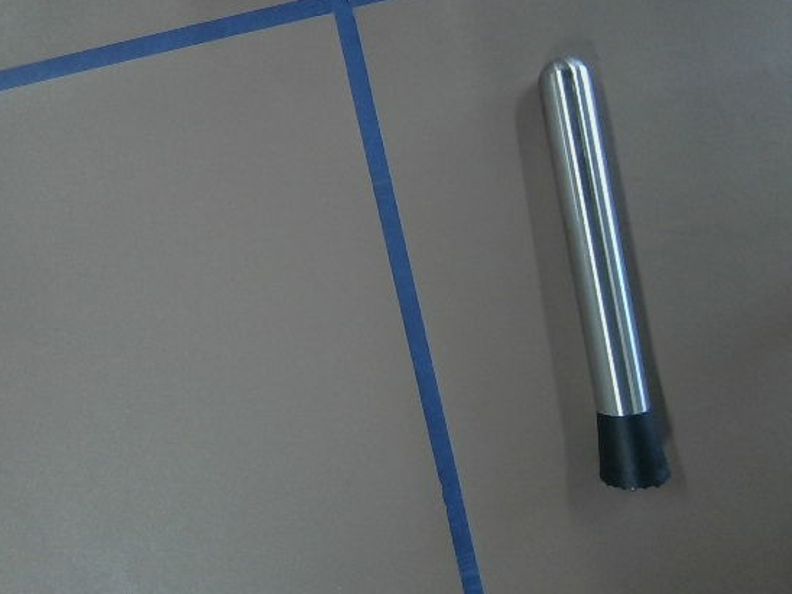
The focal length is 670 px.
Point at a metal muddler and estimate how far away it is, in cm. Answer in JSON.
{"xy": [633, 463], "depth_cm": 32.6}
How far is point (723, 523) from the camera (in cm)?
34.6
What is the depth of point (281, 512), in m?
0.349
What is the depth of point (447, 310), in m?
0.343
